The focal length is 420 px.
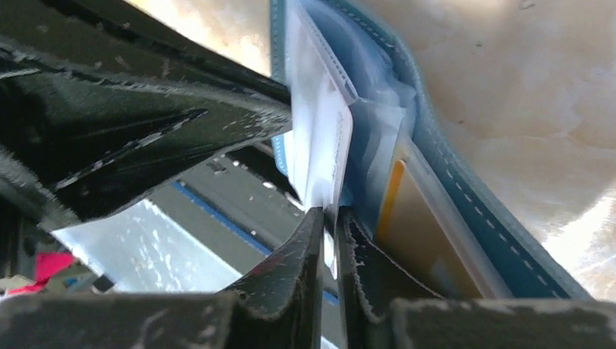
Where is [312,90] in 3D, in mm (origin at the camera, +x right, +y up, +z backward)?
(2, 26, -128)

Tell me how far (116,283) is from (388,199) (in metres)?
0.687

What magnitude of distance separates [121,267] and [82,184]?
1.657ft

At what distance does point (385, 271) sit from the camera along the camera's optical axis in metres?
0.087

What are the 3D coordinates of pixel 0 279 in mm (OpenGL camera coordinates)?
(-82, -28, -119)

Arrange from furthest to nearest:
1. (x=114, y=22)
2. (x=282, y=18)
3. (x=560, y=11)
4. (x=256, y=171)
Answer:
(x=256, y=171), (x=282, y=18), (x=114, y=22), (x=560, y=11)

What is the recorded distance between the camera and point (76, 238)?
0.682m

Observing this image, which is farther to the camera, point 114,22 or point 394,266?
point 114,22

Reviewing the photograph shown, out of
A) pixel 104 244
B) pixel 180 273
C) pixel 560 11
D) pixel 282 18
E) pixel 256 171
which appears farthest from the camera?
pixel 104 244

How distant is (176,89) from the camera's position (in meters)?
0.120

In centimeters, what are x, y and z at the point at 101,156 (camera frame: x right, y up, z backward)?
(-6.1, 0.5, -12.7)

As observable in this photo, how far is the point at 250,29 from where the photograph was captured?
0.163 metres

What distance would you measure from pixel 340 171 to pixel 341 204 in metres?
0.019

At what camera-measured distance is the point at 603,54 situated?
9.0cm

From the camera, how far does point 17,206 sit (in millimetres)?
123

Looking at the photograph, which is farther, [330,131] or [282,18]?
[282,18]

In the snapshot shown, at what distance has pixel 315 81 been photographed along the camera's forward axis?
0.124 meters

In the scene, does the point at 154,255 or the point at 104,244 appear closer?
the point at 154,255

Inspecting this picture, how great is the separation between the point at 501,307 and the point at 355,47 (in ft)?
0.311

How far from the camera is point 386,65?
114mm

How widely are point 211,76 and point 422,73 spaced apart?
0.066 m

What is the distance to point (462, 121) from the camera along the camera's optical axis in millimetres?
126

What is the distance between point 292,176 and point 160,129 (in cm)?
6.3
